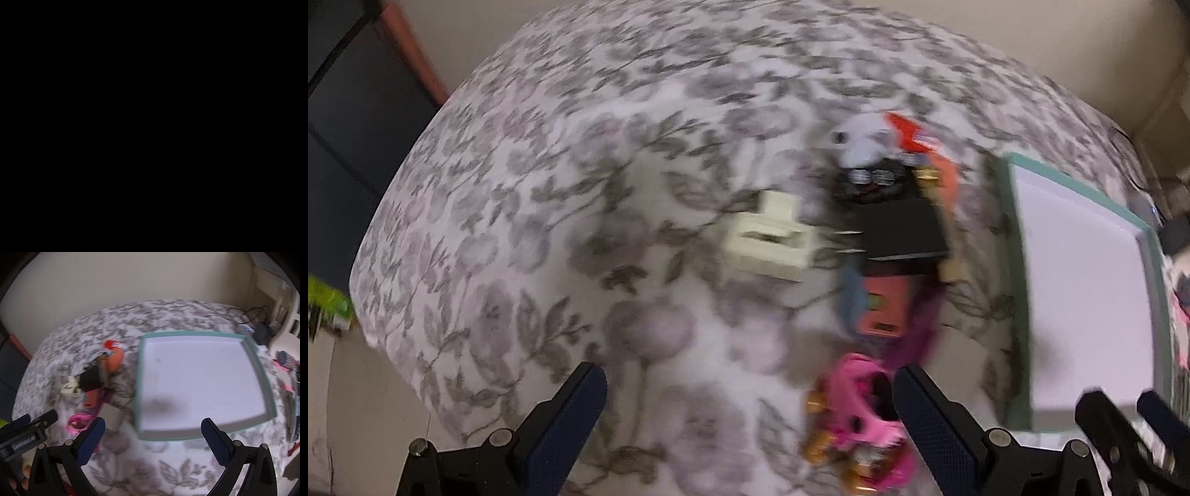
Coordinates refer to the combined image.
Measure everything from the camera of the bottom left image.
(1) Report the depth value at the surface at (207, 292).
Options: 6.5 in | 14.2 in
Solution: 14.2 in
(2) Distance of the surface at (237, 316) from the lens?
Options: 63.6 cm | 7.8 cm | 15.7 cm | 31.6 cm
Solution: 31.6 cm
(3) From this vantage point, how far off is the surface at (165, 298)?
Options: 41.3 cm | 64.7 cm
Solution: 41.3 cm
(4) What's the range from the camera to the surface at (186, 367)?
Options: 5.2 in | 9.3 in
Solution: 9.3 in
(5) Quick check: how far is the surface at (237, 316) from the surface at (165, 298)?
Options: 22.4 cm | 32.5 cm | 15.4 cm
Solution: 32.5 cm
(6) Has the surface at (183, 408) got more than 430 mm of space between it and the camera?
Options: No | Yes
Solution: No
